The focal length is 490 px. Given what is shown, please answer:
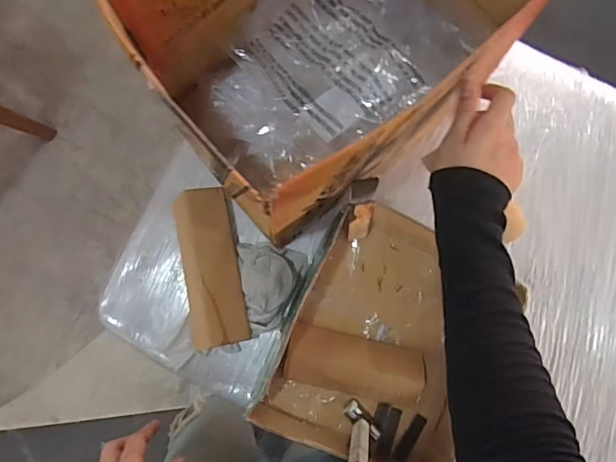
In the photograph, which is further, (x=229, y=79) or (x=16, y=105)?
(x=16, y=105)

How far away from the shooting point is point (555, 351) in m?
0.600

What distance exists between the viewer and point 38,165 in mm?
1323

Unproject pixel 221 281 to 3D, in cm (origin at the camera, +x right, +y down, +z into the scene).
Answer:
(-9.8, 5.7, 55.6)

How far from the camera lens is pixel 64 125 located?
1.387 metres

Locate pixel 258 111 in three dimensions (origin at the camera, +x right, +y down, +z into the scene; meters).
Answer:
(-0.063, -0.150, 0.617)

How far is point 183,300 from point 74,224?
93.2 cm

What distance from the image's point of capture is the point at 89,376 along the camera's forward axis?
128.1 cm

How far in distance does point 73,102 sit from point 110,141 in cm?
16.4

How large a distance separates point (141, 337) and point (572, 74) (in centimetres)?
68.1

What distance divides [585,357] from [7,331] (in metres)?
1.301

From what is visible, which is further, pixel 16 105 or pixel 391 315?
pixel 16 105

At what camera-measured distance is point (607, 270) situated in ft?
2.014

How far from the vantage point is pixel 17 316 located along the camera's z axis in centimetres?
127.5

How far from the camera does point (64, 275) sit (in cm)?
134.0

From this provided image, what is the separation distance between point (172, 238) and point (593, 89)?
613mm

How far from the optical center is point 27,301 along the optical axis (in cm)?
128.7

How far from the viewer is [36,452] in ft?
4.134

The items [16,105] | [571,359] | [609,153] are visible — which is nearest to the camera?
[571,359]

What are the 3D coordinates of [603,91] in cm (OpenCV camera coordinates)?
(41.7, -19.7, 69.1)

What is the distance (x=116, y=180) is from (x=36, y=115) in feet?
1.094

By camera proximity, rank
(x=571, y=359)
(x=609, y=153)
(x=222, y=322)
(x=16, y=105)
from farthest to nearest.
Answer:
1. (x=16, y=105)
2. (x=609, y=153)
3. (x=571, y=359)
4. (x=222, y=322)

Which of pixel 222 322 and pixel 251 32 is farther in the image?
pixel 251 32
